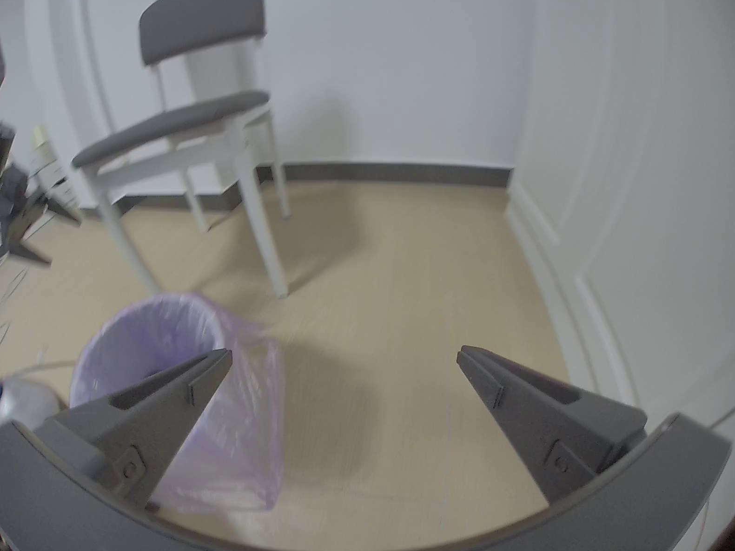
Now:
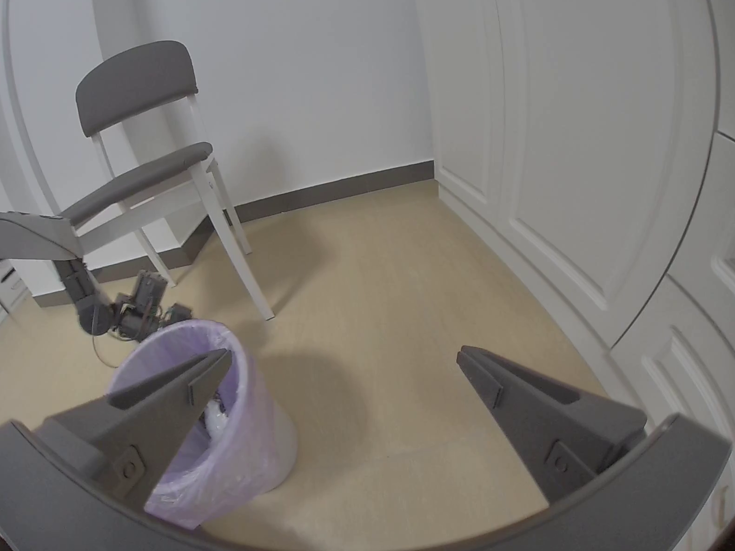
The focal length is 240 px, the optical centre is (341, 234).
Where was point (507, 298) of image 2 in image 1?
[539, 362]
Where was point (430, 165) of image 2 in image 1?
[507, 173]
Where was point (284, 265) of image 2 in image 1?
[316, 240]
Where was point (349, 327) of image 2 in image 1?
[359, 333]
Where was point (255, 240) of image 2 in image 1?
[296, 204]
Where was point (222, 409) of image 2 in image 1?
hidden
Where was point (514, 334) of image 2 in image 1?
hidden
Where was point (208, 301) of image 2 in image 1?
[232, 256]
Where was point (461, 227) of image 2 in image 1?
[519, 258]
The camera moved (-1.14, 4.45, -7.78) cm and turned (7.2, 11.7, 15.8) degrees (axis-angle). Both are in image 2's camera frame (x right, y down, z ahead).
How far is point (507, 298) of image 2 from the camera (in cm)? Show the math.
Same point in image 1: (539, 362)
Lens distortion: too large to triangulate
Depth by eye ≈ 48.1 cm
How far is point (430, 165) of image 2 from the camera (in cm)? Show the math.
Same point in image 1: (507, 173)
Lens distortion: too large to triangulate
Depth by eye ≈ 106.9 cm
